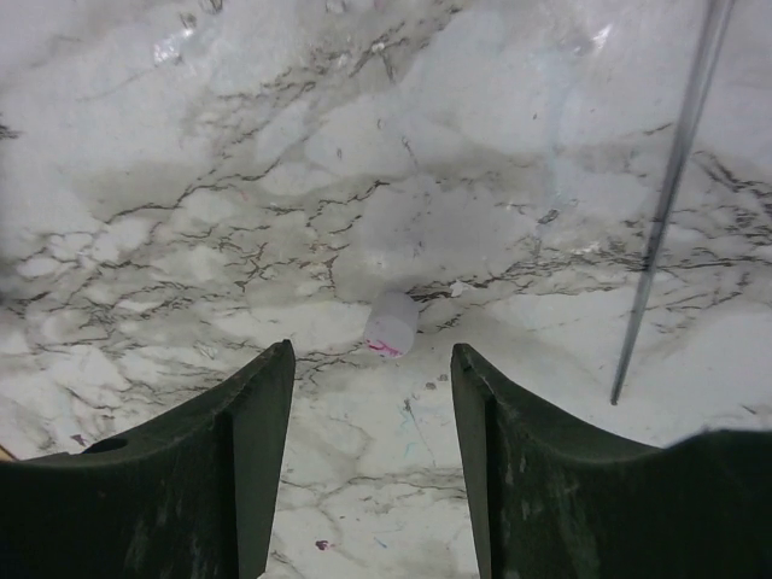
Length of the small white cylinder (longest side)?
close to 2.6 centimeters
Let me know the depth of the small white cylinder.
It's 18.2 centimeters away.
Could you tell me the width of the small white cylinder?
Looks like 1.9 centimeters.
